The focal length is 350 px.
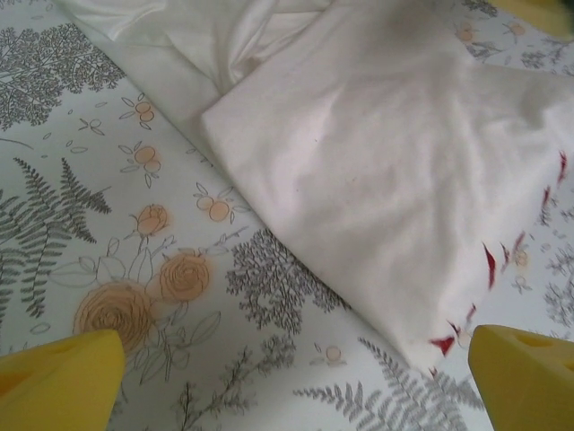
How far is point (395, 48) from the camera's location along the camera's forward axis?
23.3cm

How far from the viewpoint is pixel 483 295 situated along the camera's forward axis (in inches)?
7.06

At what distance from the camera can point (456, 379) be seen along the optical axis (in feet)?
0.592

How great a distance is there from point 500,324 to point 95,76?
0.985ft

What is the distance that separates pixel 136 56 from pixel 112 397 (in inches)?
9.16

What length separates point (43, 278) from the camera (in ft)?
0.610

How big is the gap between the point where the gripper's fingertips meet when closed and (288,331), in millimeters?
95

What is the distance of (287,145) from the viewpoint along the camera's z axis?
205 millimetres

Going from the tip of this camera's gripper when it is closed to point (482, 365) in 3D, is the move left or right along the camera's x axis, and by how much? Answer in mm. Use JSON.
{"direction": "right", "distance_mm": 48}

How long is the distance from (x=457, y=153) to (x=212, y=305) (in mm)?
158

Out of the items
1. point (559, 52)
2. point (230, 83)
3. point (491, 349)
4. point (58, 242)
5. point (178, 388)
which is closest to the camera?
point (491, 349)

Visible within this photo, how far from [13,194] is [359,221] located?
201mm

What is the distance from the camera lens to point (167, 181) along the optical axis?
21.2 cm

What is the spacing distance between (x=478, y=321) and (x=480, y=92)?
0.437 ft

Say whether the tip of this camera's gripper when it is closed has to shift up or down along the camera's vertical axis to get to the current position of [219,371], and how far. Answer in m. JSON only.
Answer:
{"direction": "down", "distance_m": 0.044}

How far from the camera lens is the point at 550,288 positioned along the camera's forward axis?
0.202 metres

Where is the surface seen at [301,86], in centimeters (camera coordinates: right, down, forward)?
(0.7, -8.0, 21.5)

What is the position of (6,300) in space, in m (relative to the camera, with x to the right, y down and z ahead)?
(-0.148, 0.044, 0.181)

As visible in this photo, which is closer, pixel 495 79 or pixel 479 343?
pixel 479 343

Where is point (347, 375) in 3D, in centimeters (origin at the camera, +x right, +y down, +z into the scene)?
(2.9, 8.2, 17.8)

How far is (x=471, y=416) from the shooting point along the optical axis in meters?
0.175

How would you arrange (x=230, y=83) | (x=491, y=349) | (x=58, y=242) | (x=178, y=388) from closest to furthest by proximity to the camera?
(x=491, y=349) < (x=178, y=388) < (x=58, y=242) < (x=230, y=83)

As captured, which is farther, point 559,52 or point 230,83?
point 559,52

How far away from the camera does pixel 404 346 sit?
170mm

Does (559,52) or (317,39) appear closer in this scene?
(317,39)

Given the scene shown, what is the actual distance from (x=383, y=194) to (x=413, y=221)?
0.87 inches

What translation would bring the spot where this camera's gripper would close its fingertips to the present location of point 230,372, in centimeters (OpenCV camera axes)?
(-3.2, 4.4, 8.2)
